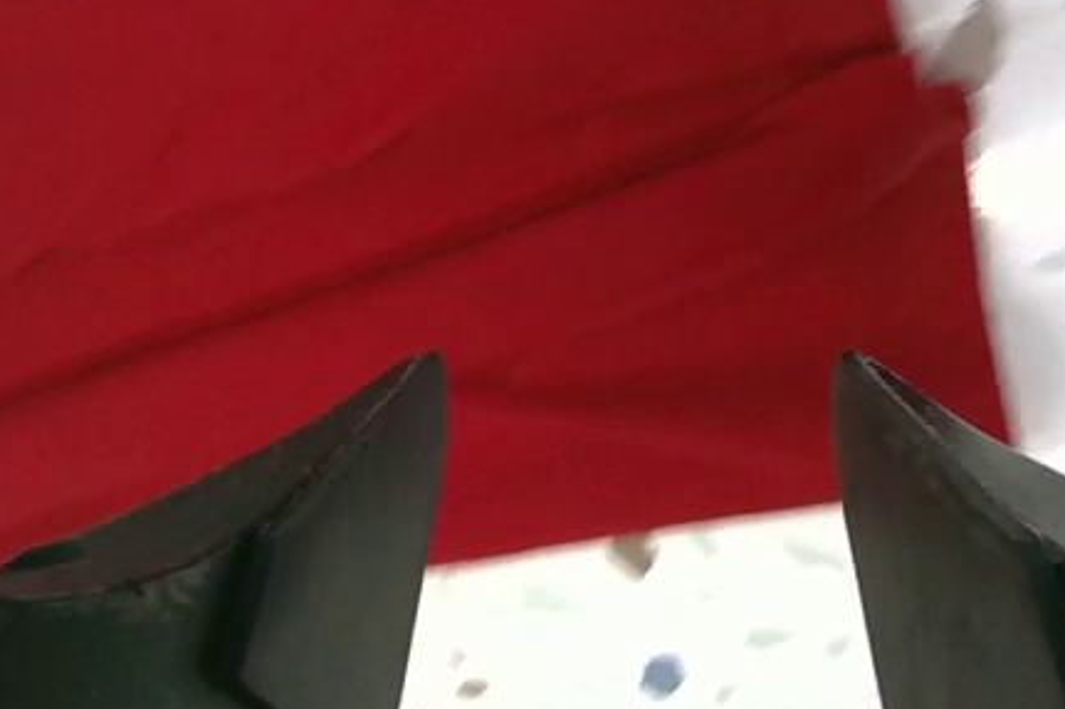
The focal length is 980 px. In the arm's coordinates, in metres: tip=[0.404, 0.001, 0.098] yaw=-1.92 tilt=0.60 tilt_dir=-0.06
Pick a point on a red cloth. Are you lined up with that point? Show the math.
Red cloth: at (319, 18)
Going straight down, the gripper lands at: (705, 236)
Gap right in the image ≈ -0.088 m
Gap up in the image ≈ 0.049 m
Image right, in the arm's axes = (cos(yaw), sin(yaw)) = (cos(-1.92), sin(-1.92)) = (-0.342, -0.940)
Image up, in the arm's axes = (-sin(yaw), cos(yaw)) = (0.940, -0.342)
Move = gap right × image right + gap up × image up = -0.088 × (-0.342, -0.940) + 0.049 × (0.940, -0.342) = (0.076, 0.066) m
New position = tip + move = (0.404, 0.001) + (0.076, 0.066) = (0.480, 0.067) m
Distance to move = √(0.076² + 0.066²) = 0.101 m
Lined up (within 0.02 m)? 0.101 ≥ 0.02, so no
